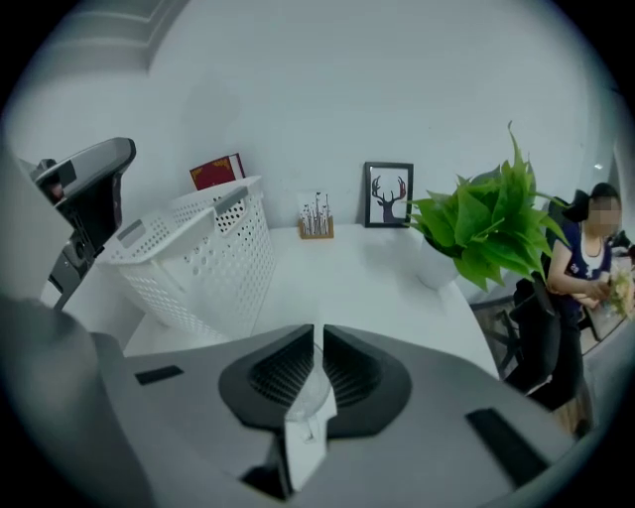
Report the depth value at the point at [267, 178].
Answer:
Around 17.9 inches.
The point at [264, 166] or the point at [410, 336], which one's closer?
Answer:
The point at [410, 336].
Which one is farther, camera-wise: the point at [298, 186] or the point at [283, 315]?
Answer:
The point at [298, 186].
